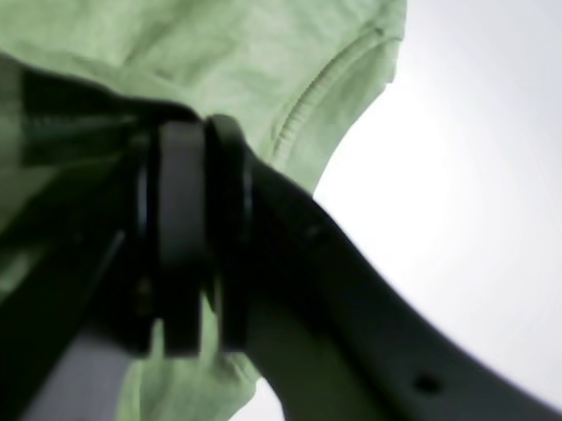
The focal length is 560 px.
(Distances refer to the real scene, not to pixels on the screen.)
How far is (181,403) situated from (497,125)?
23.1 cm

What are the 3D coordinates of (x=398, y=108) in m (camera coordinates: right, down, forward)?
(0.058, -0.052, 0.290)

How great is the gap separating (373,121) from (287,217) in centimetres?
20.4

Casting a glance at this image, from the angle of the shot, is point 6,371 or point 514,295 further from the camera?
point 514,295

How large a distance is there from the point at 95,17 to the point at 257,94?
71 mm

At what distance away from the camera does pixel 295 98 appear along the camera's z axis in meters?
0.24

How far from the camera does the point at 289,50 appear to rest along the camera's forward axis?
235 mm

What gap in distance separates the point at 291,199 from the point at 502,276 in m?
0.27

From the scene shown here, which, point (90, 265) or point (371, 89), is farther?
point (371, 89)

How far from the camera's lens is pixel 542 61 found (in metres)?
0.36

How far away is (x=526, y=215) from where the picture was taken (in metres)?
0.34

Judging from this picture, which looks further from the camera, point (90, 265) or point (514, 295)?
point (514, 295)

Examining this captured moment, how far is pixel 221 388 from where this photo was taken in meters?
0.22

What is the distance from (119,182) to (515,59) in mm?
313

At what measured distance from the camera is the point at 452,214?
30.7 centimetres

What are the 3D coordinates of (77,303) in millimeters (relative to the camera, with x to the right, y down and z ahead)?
(-25, 11, 67)

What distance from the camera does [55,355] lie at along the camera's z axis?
0.06 m

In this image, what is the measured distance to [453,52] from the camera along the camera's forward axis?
0.31 metres

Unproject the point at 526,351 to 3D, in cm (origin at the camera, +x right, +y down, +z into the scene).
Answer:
(13.1, 7.6, 33.4)

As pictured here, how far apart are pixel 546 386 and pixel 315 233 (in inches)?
12.15

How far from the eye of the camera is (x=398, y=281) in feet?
0.93
